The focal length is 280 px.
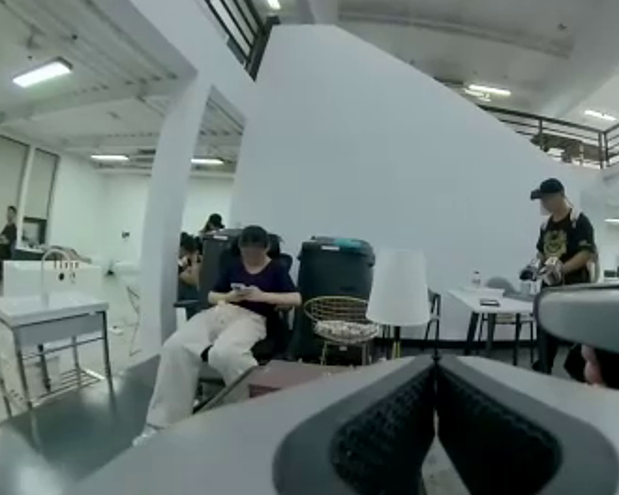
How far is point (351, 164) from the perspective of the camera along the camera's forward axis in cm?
291.1

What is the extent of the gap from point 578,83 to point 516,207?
495.5 cm

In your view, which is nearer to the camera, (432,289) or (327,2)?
(432,289)

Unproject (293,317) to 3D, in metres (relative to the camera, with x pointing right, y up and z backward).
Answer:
(-0.137, -0.550, -2.317)

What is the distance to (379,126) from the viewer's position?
2.83 meters

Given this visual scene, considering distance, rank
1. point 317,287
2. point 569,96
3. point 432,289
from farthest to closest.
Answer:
point 569,96 → point 432,289 → point 317,287

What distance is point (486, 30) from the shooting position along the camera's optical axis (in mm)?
4335

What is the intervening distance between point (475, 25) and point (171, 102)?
6142mm

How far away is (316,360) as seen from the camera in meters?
2.20

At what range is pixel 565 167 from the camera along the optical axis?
2.27 meters

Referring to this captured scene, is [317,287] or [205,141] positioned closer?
[317,287]

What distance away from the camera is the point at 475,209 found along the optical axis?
8.451 feet

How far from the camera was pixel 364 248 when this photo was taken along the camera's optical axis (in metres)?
2.17

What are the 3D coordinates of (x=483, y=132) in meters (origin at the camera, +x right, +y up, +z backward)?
(1.822, 1.294, -2.533)

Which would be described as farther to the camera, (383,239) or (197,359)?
(383,239)

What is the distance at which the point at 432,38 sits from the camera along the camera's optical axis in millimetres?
5058

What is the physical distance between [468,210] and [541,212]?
2.974ft

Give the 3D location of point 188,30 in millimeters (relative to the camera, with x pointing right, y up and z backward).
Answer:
(-1100, 1638, -2010)

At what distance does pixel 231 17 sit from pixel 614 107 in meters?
8.89

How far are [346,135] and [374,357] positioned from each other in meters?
2.23

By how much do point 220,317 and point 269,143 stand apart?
2.16 metres

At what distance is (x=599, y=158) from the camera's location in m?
3.25

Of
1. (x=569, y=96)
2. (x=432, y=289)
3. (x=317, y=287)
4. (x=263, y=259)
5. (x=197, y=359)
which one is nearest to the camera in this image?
(x=197, y=359)
